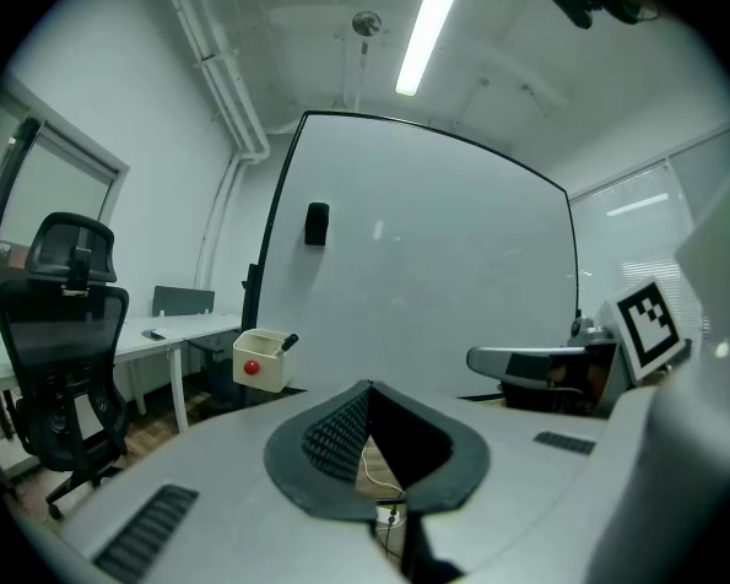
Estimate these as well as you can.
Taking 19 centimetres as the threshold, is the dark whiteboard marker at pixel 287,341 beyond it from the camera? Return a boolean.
true
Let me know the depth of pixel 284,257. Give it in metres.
0.453 metres
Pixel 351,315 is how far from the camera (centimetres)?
45.7 centimetres
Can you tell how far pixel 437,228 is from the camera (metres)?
0.485 metres
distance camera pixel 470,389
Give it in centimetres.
47.2 centimetres
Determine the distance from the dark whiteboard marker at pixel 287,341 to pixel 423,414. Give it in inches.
13.5 inches
